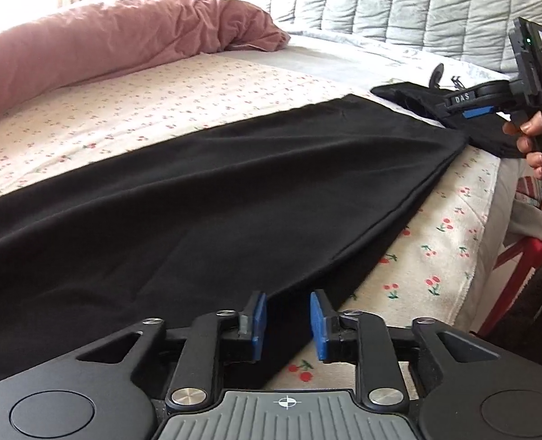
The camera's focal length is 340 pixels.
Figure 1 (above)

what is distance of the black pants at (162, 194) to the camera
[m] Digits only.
0.260

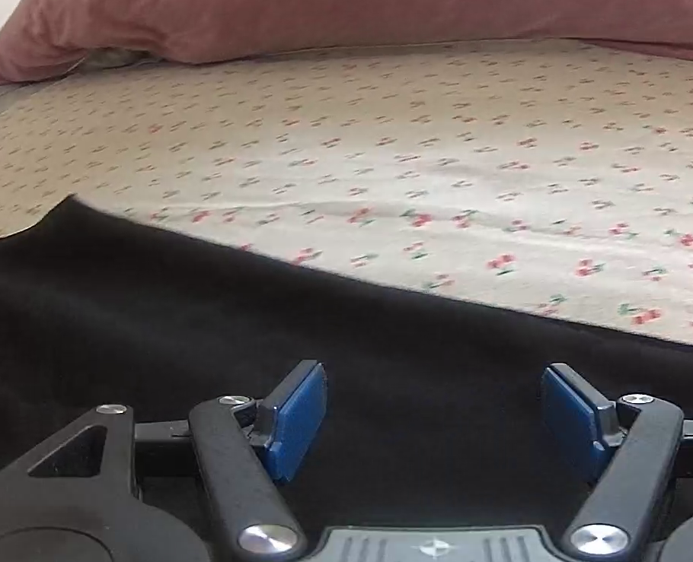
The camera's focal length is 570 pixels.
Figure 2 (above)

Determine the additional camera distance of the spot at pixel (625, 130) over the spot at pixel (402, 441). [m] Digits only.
0.181

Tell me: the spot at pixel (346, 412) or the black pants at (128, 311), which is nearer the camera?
spot at pixel (346, 412)

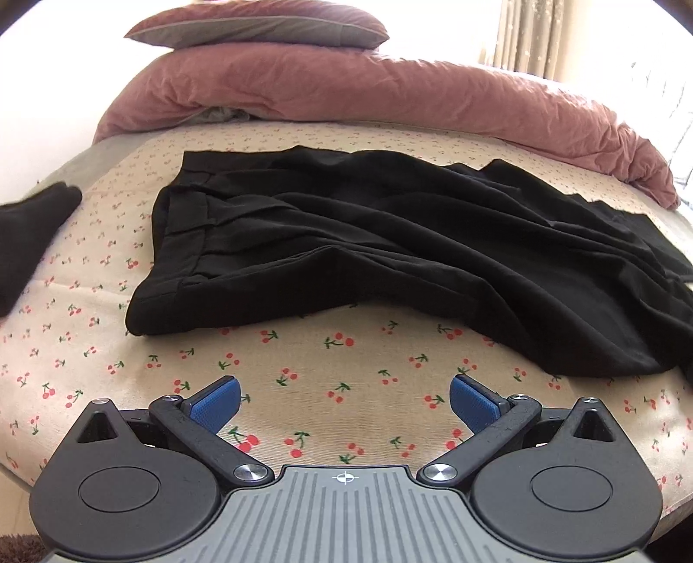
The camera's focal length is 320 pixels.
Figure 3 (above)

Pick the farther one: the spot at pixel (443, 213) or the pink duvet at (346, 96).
pink duvet at (346, 96)

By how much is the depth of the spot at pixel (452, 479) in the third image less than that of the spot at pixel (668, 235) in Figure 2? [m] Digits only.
0.230

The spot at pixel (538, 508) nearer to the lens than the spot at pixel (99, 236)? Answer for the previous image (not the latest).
yes

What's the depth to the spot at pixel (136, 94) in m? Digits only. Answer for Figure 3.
0.547

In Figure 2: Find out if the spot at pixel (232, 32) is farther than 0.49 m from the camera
yes

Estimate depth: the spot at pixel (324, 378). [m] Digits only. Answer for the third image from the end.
0.159

